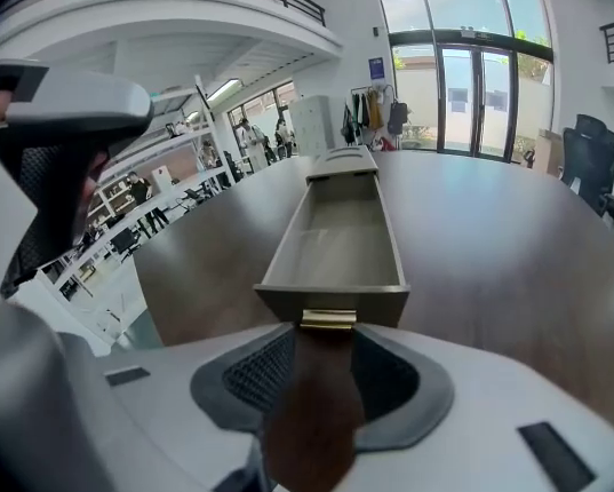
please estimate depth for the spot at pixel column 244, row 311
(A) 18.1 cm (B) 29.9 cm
A
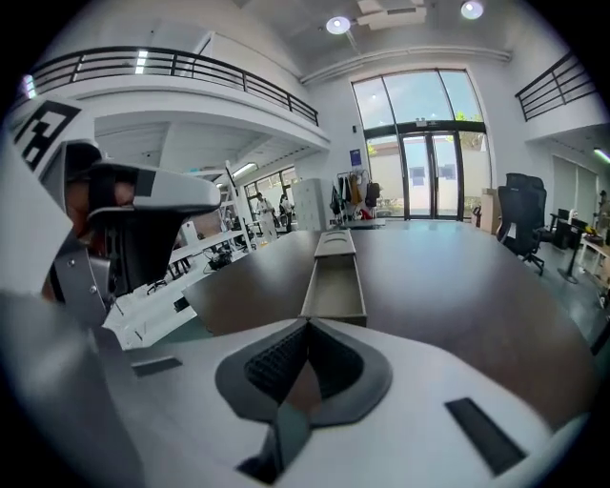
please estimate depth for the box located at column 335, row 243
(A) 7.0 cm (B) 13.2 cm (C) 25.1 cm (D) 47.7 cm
D
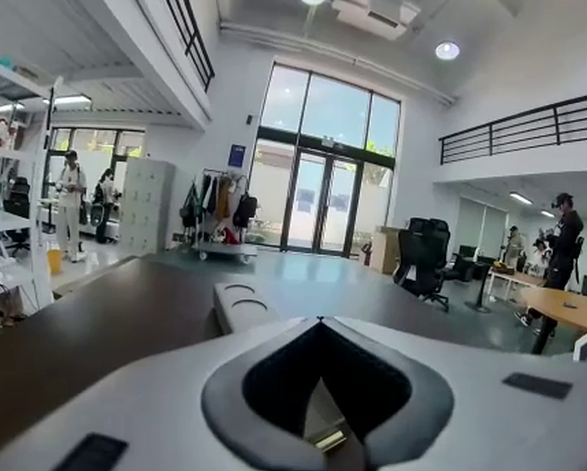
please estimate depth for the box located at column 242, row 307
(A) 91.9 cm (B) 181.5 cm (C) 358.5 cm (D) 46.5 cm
D
